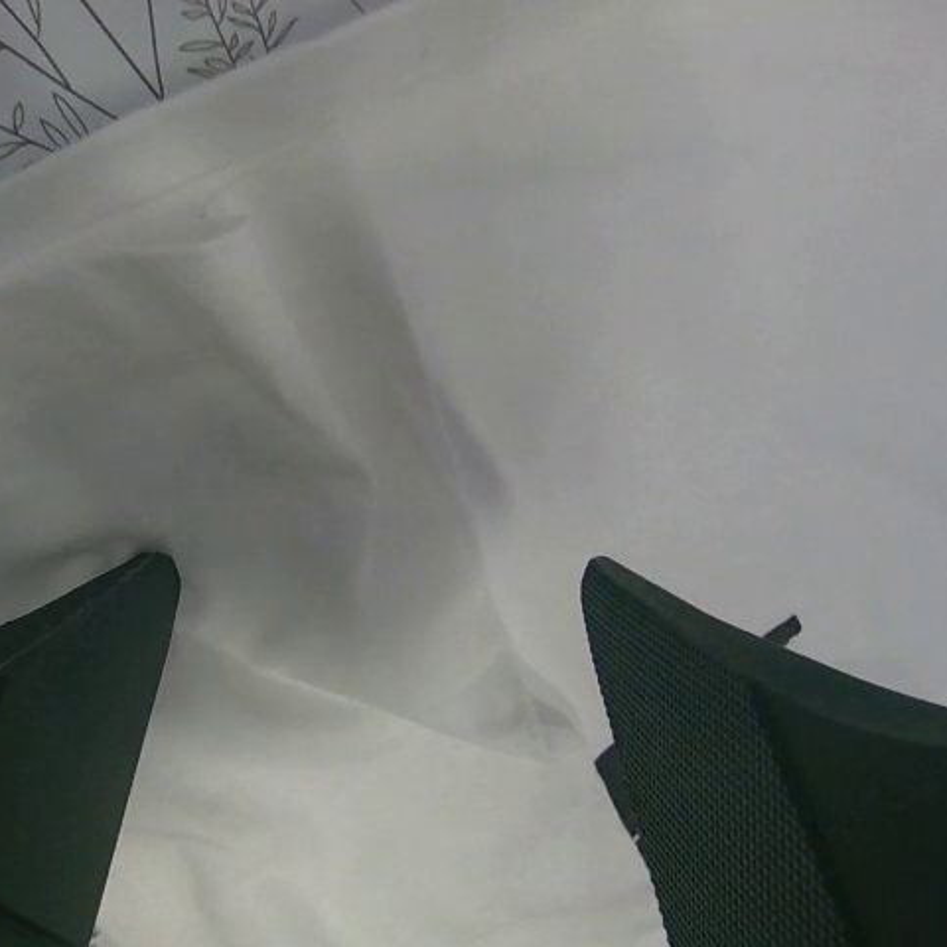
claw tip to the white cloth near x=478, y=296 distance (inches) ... 2.3
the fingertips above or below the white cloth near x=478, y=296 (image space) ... below
